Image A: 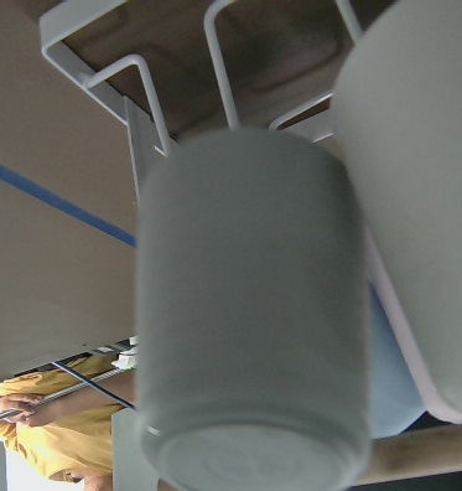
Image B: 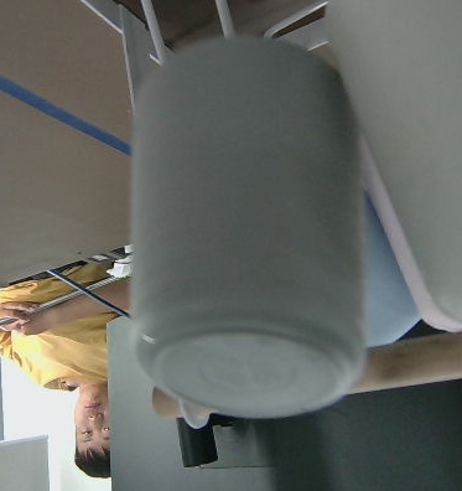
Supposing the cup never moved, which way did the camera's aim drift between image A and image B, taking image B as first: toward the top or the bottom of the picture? the top
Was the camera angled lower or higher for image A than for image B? higher
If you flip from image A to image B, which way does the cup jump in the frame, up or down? up
